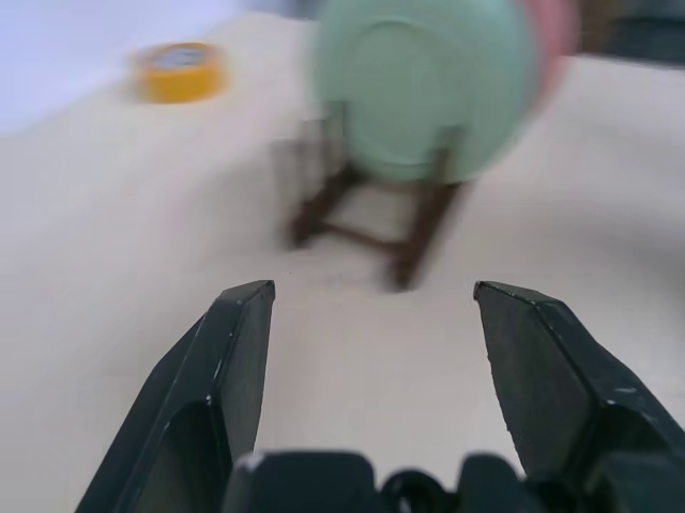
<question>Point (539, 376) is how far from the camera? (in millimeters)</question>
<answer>74 mm.</answer>
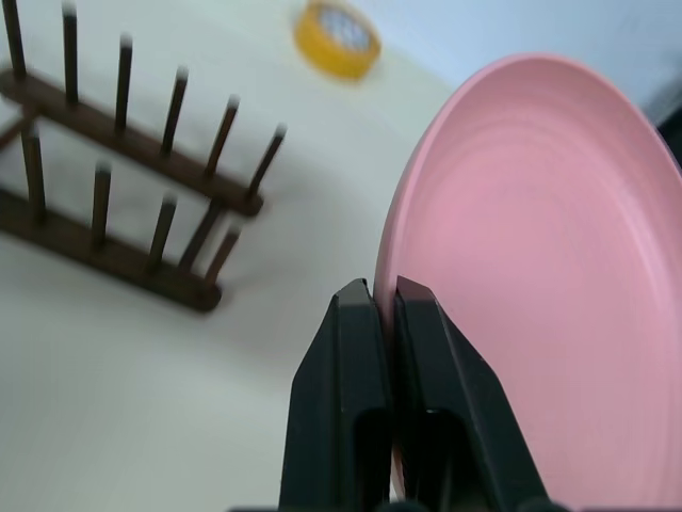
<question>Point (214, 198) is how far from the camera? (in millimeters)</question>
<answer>340 mm.</answer>
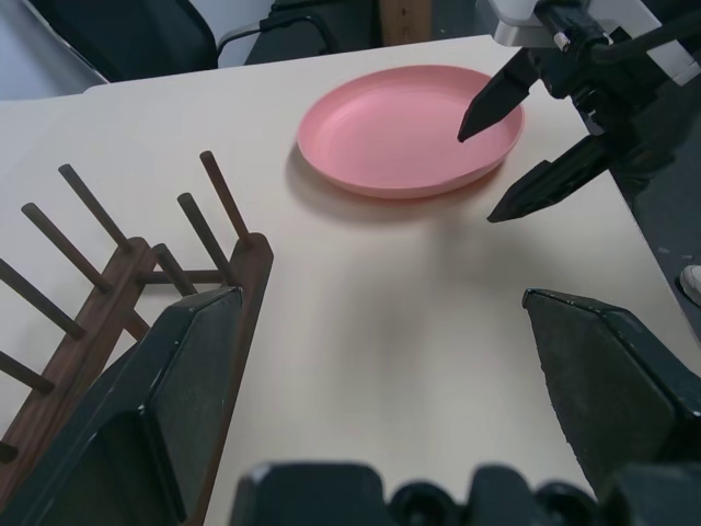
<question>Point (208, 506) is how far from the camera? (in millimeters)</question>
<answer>204 mm.</answer>
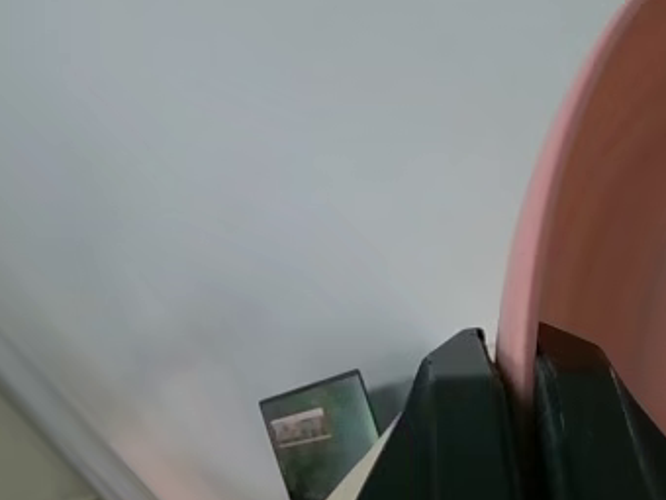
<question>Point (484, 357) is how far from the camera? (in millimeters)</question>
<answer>79 mm.</answer>
